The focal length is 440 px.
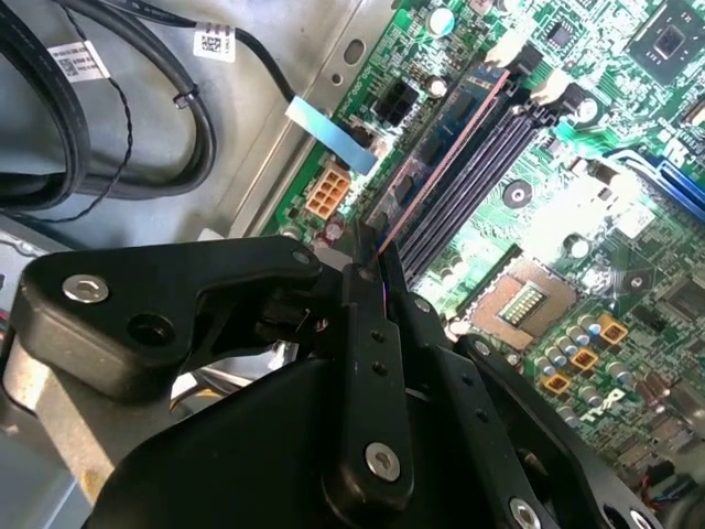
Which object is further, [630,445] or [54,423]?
[630,445]

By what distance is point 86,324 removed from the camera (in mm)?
63

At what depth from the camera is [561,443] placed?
90 mm

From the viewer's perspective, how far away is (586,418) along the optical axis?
238mm

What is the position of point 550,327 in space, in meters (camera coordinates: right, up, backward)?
(0.095, -0.031, -0.208)

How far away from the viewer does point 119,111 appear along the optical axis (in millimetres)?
174

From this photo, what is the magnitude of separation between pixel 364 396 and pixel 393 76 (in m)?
0.124

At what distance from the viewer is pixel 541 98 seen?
0.488 ft

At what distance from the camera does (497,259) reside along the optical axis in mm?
192

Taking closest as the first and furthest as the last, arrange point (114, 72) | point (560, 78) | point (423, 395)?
1. point (423, 395)
2. point (560, 78)
3. point (114, 72)

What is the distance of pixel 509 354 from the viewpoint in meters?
0.214

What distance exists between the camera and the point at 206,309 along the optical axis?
0.286 ft

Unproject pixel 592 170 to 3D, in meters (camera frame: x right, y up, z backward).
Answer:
(0.097, 0.038, -0.175)

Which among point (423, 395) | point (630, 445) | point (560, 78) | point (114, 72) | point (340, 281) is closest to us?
point (423, 395)

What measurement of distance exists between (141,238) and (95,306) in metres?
0.145

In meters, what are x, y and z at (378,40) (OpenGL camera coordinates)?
(0.009, 0.079, -0.153)

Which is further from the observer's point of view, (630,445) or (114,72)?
(630,445)

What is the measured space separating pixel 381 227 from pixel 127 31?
10.8cm

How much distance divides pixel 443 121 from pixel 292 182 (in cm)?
6.4

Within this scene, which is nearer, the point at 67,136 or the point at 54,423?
the point at 54,423

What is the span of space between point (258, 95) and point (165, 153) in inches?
1.88

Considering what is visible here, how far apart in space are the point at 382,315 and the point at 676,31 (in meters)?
0.152

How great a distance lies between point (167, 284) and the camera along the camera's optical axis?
7.9cm
